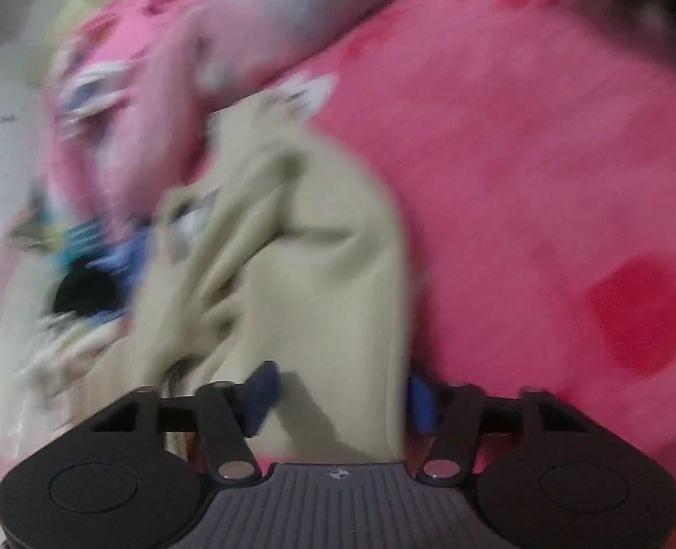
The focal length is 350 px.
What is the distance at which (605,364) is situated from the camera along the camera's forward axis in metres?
0.107

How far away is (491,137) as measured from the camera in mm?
198

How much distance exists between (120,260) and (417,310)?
757mm

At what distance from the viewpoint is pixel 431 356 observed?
0.167 meters

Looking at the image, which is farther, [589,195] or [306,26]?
[306,26]

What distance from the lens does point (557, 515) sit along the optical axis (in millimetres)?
40

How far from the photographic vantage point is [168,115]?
604 mm

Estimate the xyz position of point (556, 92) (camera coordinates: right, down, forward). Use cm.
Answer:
(14.0, -11.9, 17.2)

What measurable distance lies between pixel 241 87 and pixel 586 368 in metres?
0.681

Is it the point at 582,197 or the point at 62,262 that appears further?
the point at 62,262

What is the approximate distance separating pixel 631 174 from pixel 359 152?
21.8 centimetres

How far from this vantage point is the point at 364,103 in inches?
12.97

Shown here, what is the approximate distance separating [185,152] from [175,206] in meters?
0.181

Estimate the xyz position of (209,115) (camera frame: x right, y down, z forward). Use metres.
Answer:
(-0.272, -0.339, 0.659)

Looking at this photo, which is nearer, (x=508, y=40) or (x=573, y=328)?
(x=573, y=328)

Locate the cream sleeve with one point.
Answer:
(324, 268)

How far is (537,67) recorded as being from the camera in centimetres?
19.0

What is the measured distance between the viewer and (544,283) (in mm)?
142
